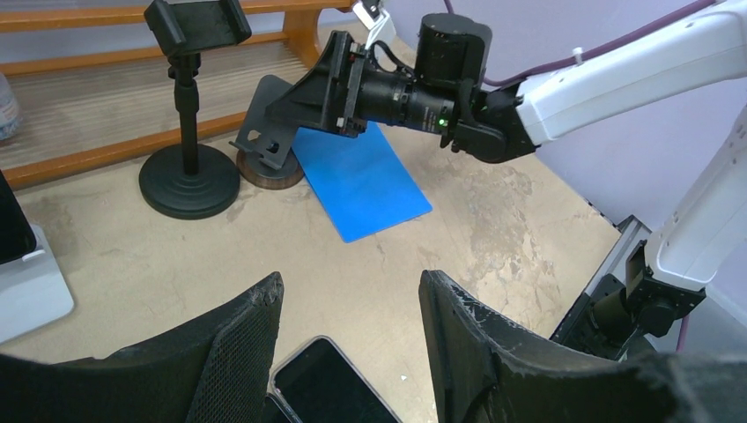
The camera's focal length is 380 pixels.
If I wanted my jaws lined up with the black phone @ (17, 233), how far would I slide sideways?
[A] 0.29 m to the right
[B] 0.29 m to the left
[B]
Work out how far the black phone @ (17, 233) is from the camera's viewpoint.
[A] 0.31 m
[B] 0.14 m
[A]
